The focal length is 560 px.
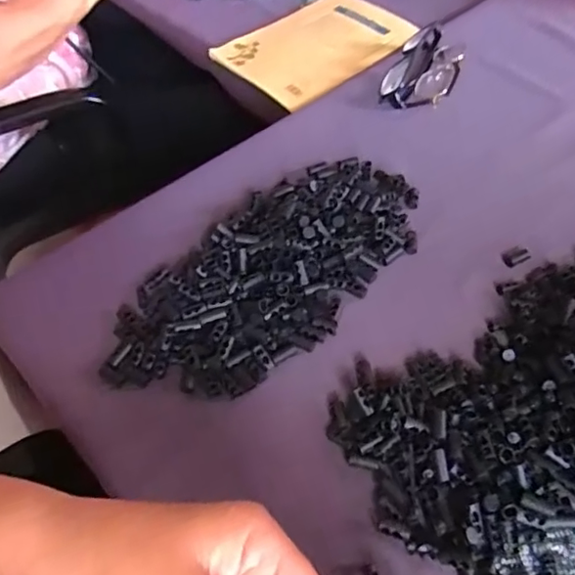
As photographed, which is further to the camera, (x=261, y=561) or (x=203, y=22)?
(x=203, y=22)

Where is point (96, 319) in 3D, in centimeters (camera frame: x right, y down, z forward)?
(-13.7, 2.3, 40.0)

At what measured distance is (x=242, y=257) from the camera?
1.348 feet

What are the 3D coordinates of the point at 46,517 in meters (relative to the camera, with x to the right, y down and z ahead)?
(-0.098, 0.093, 0.226)

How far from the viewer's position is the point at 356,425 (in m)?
0.349

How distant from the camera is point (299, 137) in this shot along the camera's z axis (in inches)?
20.27

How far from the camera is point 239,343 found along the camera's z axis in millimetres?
378

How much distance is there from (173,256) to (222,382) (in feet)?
0.387

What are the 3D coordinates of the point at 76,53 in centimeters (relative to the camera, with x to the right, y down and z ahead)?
(-26.8, -29.8, 70.9)

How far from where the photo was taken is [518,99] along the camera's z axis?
22.30 inches

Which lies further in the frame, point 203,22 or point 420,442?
point 203,22

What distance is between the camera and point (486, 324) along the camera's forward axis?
0.400 metres

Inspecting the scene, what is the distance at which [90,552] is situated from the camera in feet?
0.696

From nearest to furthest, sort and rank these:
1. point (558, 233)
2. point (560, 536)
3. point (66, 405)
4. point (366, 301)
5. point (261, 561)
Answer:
point (261, 561)
point (560, 536)
point (66, 405)
point (366, 301)
point (558, 233)

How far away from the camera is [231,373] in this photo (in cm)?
36.9

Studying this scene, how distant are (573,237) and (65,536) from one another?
0.422 meters

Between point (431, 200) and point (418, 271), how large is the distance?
8.8cm

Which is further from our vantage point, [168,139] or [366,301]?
[168,139]

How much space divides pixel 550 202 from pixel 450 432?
25.5 centimetres

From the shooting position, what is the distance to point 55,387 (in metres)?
0.375

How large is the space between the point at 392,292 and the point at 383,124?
0.670ft

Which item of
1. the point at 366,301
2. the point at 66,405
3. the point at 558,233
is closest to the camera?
the point at 66,405

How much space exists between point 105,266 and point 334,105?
282 mm
